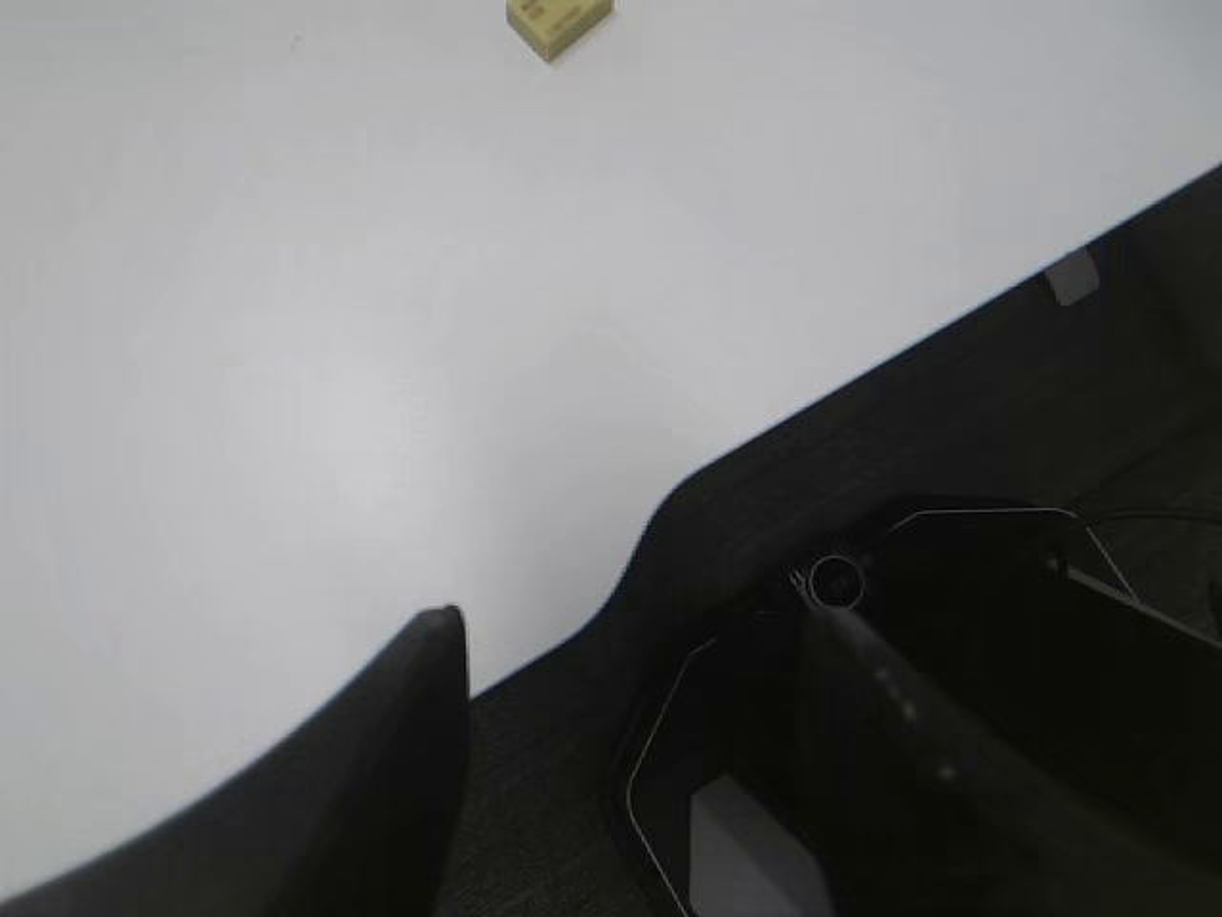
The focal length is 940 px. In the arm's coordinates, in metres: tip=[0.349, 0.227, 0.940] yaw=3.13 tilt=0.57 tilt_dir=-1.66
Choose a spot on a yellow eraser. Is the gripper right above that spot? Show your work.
Yellow eraser: at (554, 27)
Spot straight below the gripper: (592, 638)
Gap right in the image: about -0.015 m
Gap up in the image: about 0.201 m
Image right, in the arm's axes = (cos(yaw), sin(yaw)) = (cos(3.13), sin(3.13)) = (-1.000, 0.012)
Image up, in the arm's axes = (-sin(yaw), cos(yaw)) = (-0.012, -1.000)
Move = gap right * image right + gap up * image up = -0.015 * (-1.000, 0.012) + 0.201 * (-0.012, -1.000) = (0.013, -0.201) m
Target = tip + move = (0.349, 0.227) + (0.013, -0.201) = (0.362, 0.026) m
Distance to move = sqrt(0.013^2 + (-0.201)^2) = 0.201 m
Lined up (within 0.02 m)? 0.201 >= 0.02, so no
